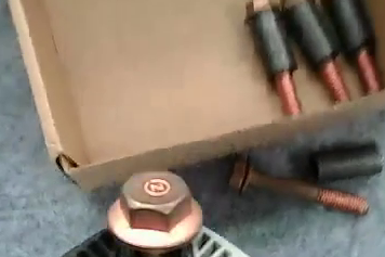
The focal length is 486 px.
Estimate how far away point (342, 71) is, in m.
0.263
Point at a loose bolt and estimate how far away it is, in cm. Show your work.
Position in the image: (296, 189)
Opposite edges: (232, 170), (359, 214)
Span in pixels = √((359 − 232)² + (214 − 170)²) = 134 px
Real span ≈ 6.8 cm
Distance = focal length × real span / span in pixels = 486 × 6.8 / 134 = 24.7 cm
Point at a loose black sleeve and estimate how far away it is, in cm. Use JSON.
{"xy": [343, 162], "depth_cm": 24.3}
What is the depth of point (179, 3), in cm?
27.8
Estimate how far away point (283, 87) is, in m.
0.254
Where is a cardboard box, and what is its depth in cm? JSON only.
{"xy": [146, 29], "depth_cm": 27.6}
